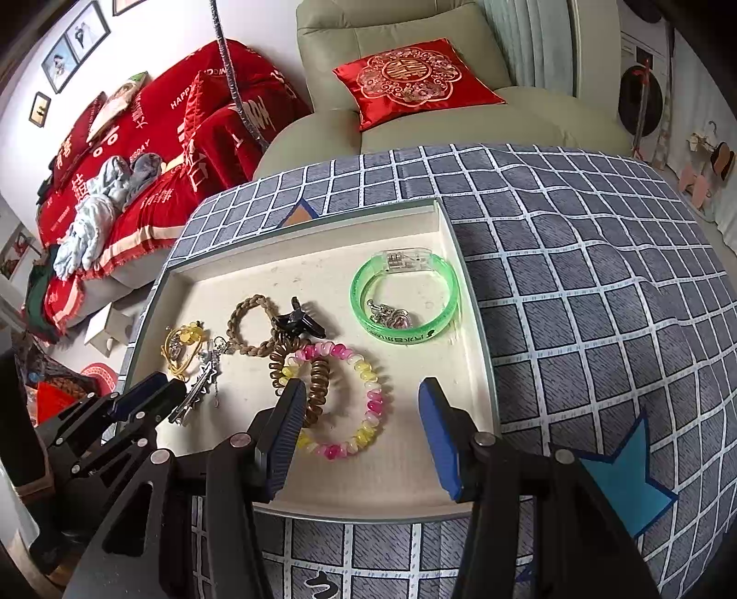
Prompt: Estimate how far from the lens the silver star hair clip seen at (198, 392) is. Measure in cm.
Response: 19.6

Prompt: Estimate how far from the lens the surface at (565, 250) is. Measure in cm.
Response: 18.6

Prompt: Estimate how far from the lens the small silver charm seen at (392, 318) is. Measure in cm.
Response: 18.6

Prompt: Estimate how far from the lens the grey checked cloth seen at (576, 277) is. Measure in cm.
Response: 17.2

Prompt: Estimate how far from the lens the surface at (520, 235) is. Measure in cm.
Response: 20.6

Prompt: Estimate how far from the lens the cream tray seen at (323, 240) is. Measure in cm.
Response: 23.8

